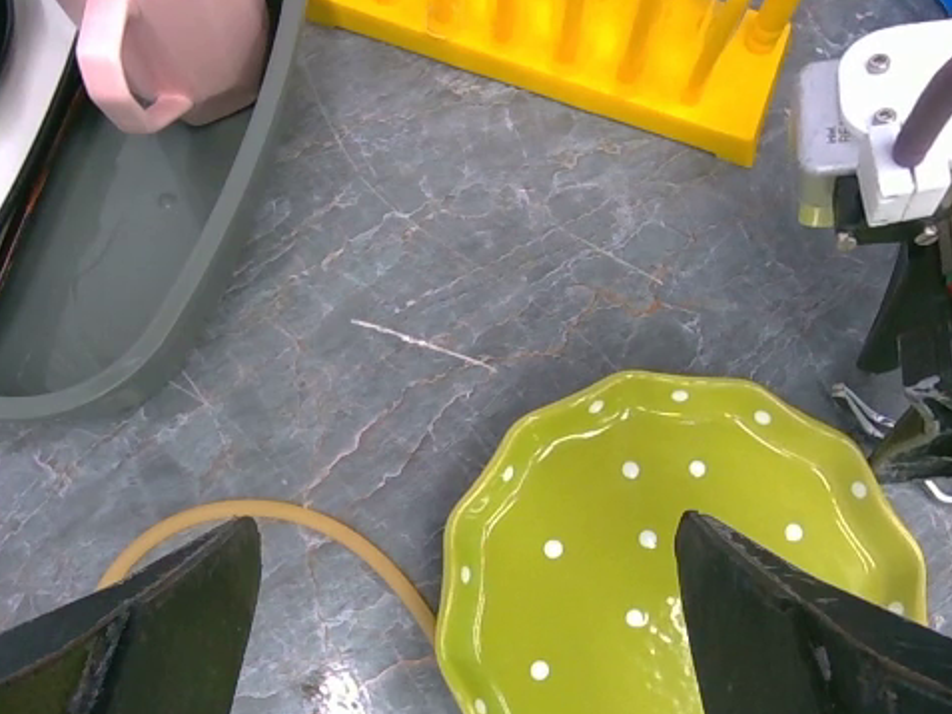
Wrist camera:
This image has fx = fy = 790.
- If an object sitting exactly at the photo's centre swapped places with the pink mug located at column 174, row 28, which way would that object move, right or left?
- left
- Which way could the thin tan tube located at column 392, row 577 slide in the image and risk hitting the pink mug located at column 174, row 28, right or left?
- left
